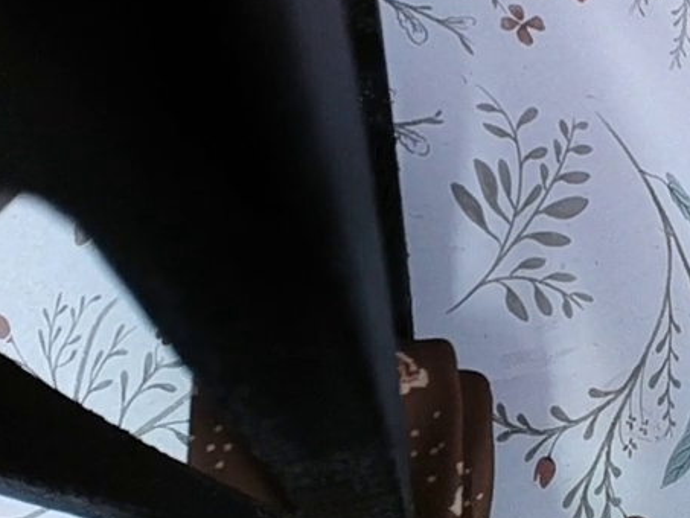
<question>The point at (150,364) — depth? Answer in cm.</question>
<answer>10.3 centimetres.</answer>
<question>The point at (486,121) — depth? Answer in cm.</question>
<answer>11.4 centimetres.</answer>
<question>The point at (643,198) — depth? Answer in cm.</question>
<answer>11.2 centimetres.</answer>
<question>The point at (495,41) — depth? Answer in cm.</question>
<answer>11.9 centimetres.</answer>
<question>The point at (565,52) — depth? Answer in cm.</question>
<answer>11.9 centimetres.</answer>
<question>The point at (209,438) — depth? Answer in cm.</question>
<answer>6.1 centimetres.</answer>
